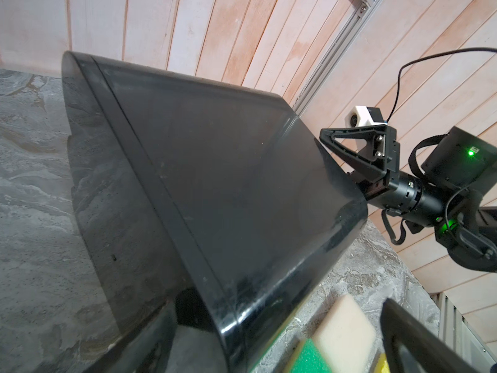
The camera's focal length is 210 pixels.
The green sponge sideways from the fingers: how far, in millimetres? 35 millimetres to the right
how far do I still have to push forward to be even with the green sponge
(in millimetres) 76 millimetres
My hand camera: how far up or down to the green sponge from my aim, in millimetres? 199 millimetres down
